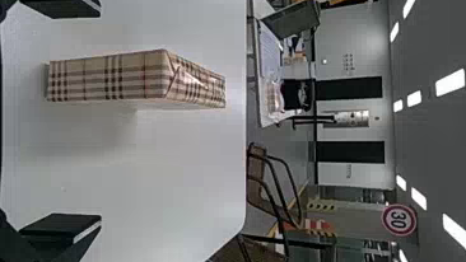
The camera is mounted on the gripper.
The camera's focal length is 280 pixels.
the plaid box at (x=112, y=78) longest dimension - 13.9 centimeters.
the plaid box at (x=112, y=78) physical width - 3.0 centimeters.
